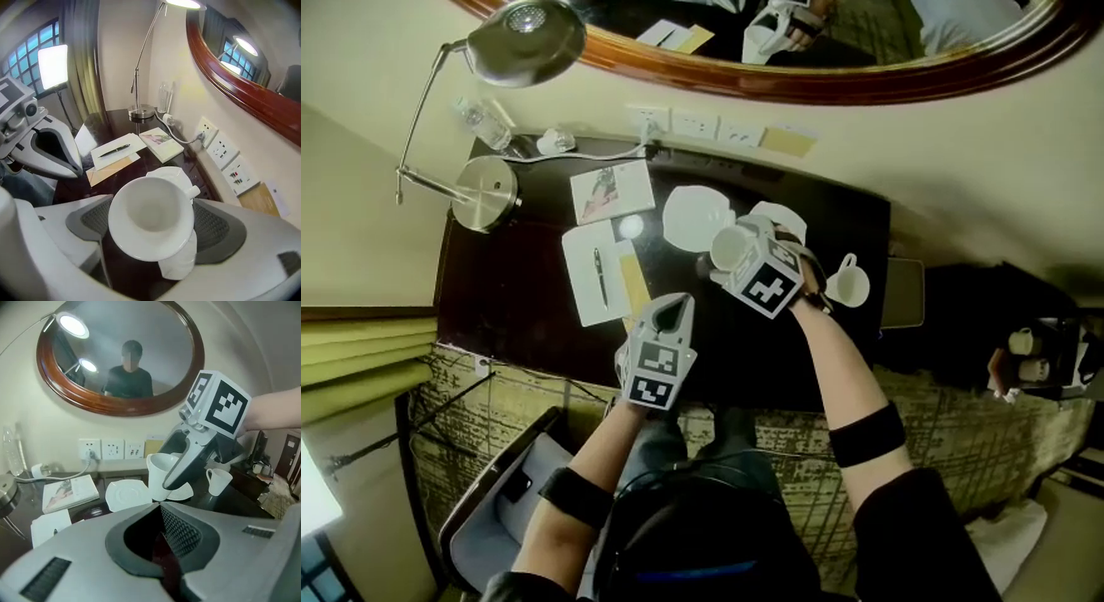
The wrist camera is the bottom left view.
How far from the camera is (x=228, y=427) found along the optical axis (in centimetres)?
9.4

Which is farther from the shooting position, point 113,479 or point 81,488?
point 113,479

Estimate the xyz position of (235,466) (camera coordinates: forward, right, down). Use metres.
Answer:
(0.893, 1.036, 0.176)

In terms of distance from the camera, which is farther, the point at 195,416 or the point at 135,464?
the point at 135,464

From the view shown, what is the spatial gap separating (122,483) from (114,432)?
0.21 metres

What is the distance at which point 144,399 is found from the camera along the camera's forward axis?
36.1cm

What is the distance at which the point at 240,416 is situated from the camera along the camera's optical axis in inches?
3.39

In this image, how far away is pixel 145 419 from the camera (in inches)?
16.22

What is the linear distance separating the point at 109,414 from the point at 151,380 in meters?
0.22

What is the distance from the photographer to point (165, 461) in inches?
8.70

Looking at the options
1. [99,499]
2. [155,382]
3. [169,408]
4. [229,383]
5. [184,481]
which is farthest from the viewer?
[169,408]

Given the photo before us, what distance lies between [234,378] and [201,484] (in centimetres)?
91.6

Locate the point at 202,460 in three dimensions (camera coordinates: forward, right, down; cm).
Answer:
(12.4, 7.5, 1.3)

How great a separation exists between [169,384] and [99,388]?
29.1 centimetres

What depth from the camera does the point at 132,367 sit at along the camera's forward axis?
30.5 centimetres

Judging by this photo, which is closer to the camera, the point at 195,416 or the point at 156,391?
the point at 195,416

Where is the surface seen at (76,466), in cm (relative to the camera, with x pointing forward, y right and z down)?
(36.2, -32.6, 6.1)

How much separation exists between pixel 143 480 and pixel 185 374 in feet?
1.80

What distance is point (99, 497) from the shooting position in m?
0.27

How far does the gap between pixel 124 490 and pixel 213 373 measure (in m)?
0.35

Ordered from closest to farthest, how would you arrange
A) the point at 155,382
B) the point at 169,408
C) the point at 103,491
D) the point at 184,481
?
the point at 184,481 → the point at 103,491 → the point at 155,382 → the point at 169,408

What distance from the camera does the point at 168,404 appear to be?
0.40 metres

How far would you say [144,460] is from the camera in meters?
0.48
